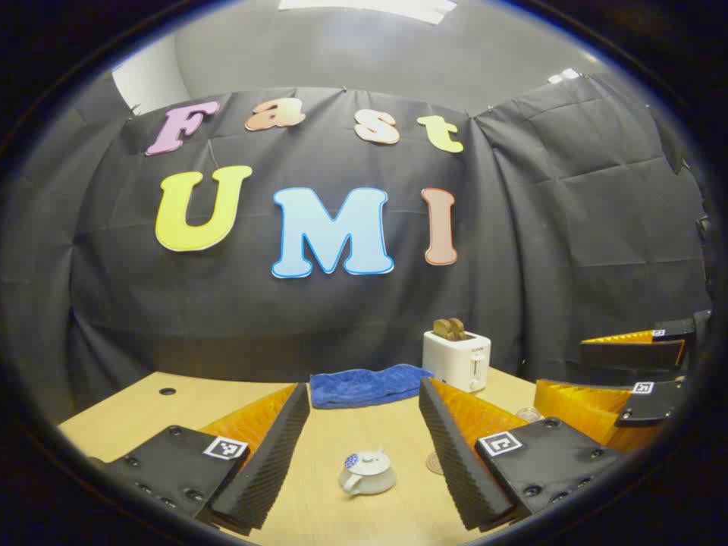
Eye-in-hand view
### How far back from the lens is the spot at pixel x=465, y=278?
Around 95.1 cm.

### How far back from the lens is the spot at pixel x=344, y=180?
Around 84.4 cm.

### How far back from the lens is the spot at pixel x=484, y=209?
Around 100.2 cm.

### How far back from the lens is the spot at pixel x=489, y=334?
Around 92.9 cm.

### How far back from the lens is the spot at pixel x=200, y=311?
Around 65.6 cm.

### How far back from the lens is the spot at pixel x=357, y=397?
Around 59.4 cm.

